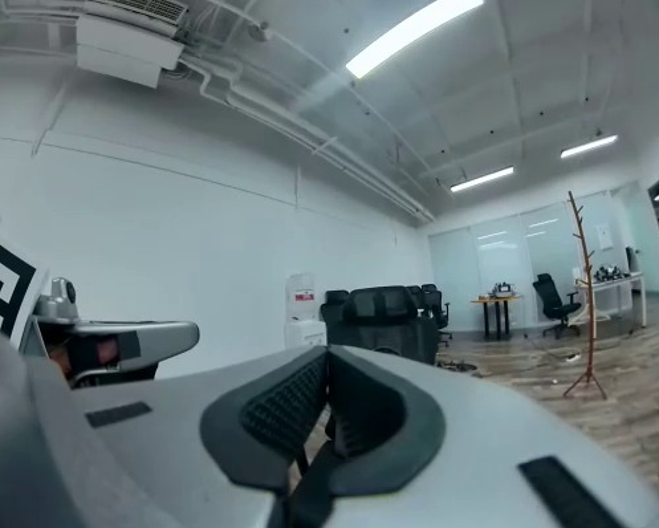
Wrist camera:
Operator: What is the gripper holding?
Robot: The gripper isn't holding anything.
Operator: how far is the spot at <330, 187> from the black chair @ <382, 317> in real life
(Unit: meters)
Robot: approximately 2.22 m
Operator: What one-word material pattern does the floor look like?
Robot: Wood
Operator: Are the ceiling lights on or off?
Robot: The ceiling lights are on.
